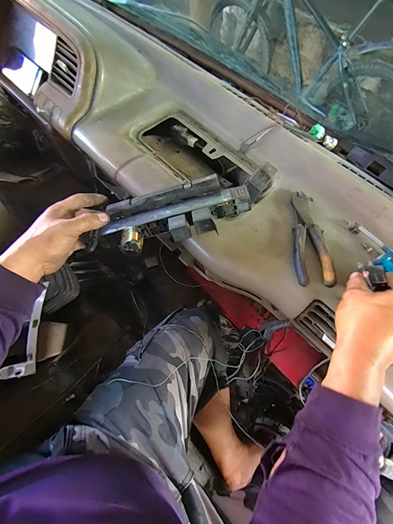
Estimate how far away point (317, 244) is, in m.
0.402
